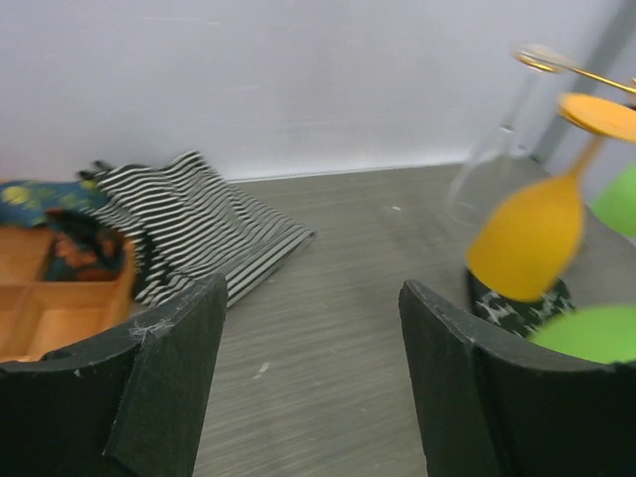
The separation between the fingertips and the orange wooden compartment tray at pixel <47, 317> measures 40 cm.
